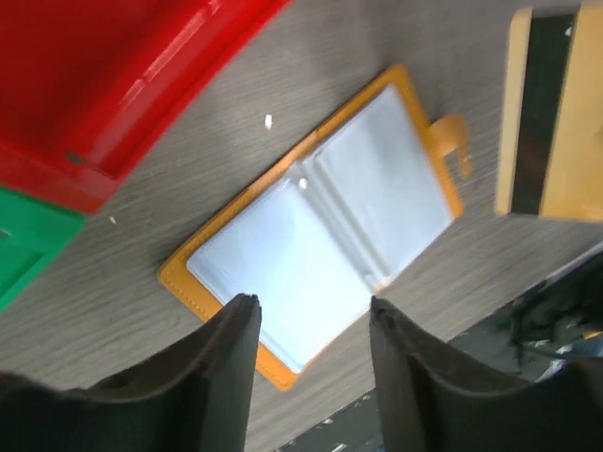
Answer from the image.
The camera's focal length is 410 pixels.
(1) Would the hand remain short of the red bin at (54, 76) following a 0.03 m forward move along its axis? Yes or no?
Solution: Yes.
(2) How far do I shift left or right to line up with the red bin, in m? Positive means left.
Solution: +0.091
